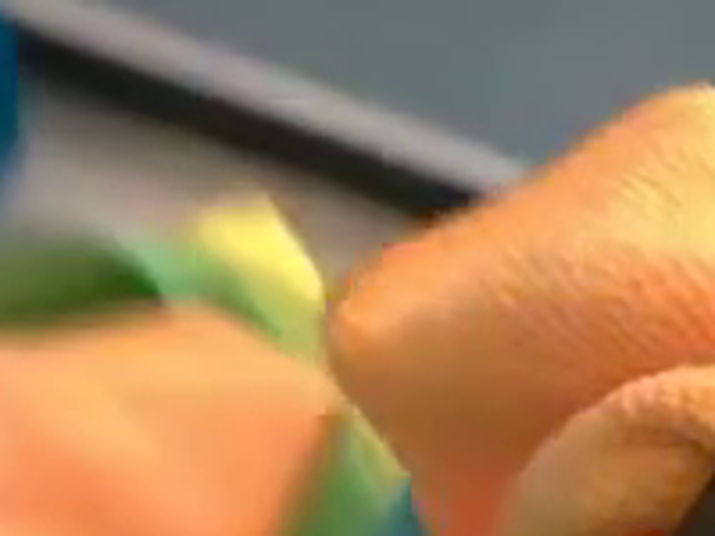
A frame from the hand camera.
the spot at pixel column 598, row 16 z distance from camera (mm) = 1783
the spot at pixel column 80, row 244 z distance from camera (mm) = 405
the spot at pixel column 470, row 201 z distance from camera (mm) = 483
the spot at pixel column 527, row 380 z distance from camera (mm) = 123
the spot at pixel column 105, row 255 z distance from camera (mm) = 405
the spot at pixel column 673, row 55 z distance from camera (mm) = 1749
